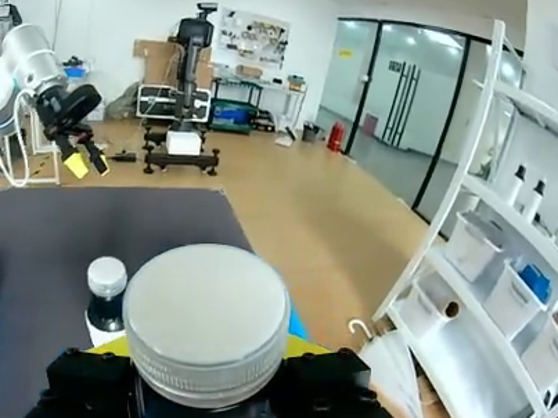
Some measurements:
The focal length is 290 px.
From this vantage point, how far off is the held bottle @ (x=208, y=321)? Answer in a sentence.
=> Seen from the camera, the held bottle @ (x=208, y=321) lies at a depth of 0.07 meters.
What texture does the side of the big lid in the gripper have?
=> The side of the lid has fine vertical ridges.
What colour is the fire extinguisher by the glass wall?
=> Red
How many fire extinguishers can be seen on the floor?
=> One
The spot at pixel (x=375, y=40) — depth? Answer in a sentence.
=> From the viewpoint of this photo, the spot at pixel (x=375, y=40) is 3.62 meters away.
